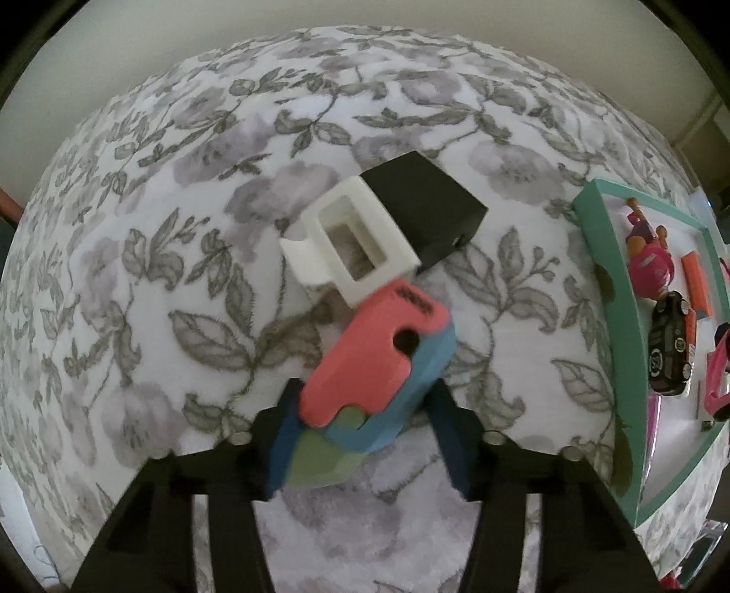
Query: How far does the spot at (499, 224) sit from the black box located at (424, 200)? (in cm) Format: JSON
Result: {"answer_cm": 5.9}
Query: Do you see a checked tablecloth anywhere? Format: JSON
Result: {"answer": false}
